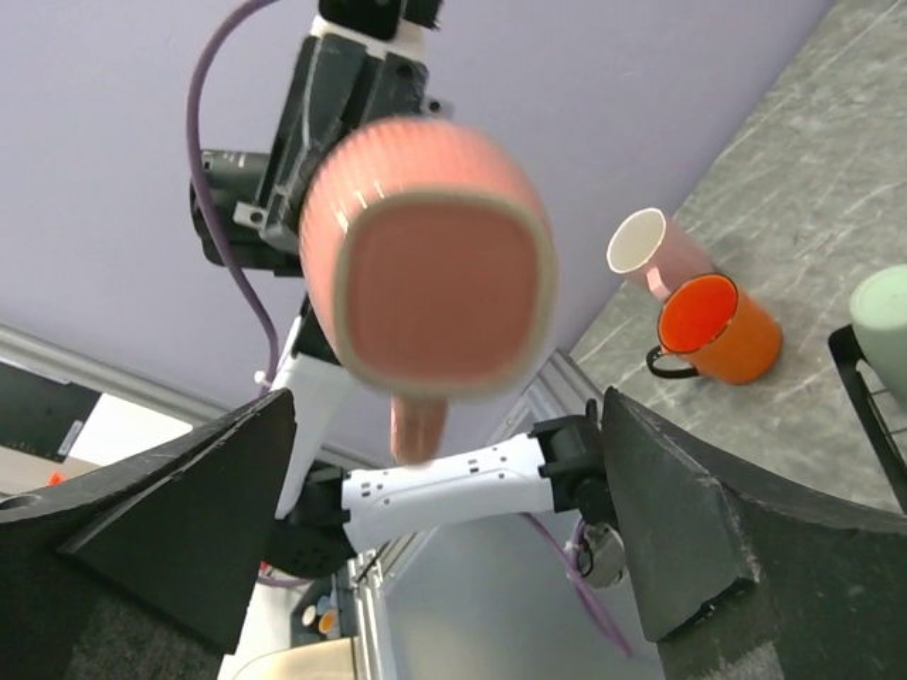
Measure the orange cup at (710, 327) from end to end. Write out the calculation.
True size: about 11.5 cm
Opposite edges: (658, 323), (780, 333)
Size in pixels = sqrt((780 - 658)^2 + (333 - 323)^2) = 122 px
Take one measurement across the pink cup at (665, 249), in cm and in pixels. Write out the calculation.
True size: about 7.5 cm
Opposite edges: (636, 282), (682, 231)
Size in pixels = sqrt((682 - 636)^2 + (282 - 231)^2) = 69 px
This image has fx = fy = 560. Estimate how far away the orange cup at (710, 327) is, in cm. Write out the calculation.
Distance = focal length * true size / size in pixels = 560 * 11.5 / 122 = 52.8 cm
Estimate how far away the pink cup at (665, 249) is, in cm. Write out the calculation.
Distance = focal length * true size / size in pixels = 560 * 7.5 / 69 = 60.9 cm
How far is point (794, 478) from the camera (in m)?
0.481
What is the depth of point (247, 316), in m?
0.689
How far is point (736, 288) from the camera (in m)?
0.516
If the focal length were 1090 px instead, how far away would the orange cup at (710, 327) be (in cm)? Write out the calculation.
Distance = focal length * true size / size in pixels = 1090 * 11.5 / 122 = 102.7 cm
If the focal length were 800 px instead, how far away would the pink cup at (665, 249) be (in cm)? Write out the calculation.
Distance = focal length * true size / size in pixels = 800 * 7.5 / 69 = 87.0 cm
